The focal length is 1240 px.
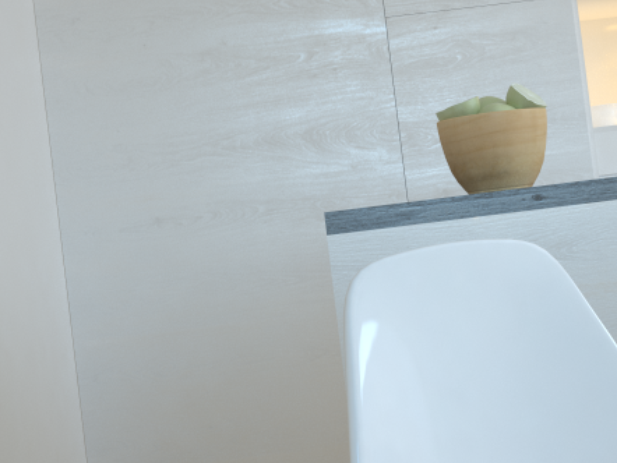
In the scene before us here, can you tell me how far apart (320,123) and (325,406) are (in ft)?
2.94

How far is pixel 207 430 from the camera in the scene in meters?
3.95

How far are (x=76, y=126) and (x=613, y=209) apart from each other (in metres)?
2.25

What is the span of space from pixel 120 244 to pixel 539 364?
2.81 m

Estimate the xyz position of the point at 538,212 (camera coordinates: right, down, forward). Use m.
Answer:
(0.40, -0.03, 2.11)

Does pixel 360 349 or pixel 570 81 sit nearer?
pixel 360 349

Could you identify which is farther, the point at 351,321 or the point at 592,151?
the point at 592,151

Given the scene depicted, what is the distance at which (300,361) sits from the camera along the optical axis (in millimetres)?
3934

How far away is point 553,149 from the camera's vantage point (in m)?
3.89

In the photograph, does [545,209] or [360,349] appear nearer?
[360,349]

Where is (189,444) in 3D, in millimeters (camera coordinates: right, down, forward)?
(-372, 667, 3950)

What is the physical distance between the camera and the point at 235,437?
3945 millimetres

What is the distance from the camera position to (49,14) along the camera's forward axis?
3948 millimetres

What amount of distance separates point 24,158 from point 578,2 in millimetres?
1824

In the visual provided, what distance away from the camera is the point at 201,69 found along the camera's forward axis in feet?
12.9

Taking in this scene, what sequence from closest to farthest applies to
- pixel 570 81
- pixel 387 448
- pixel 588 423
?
pixel 387 448 → pixel 588 423 → pixel 570 81

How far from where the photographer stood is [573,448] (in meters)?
1.25

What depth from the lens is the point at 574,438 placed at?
1255mm

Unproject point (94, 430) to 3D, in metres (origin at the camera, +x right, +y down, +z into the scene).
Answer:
(-0.67, 0.62, 3.96)

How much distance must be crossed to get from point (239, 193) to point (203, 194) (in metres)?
0.11

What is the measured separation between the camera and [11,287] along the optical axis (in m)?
3.35

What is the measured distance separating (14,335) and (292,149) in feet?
3.53

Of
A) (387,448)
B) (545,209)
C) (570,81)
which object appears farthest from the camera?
(570,81)
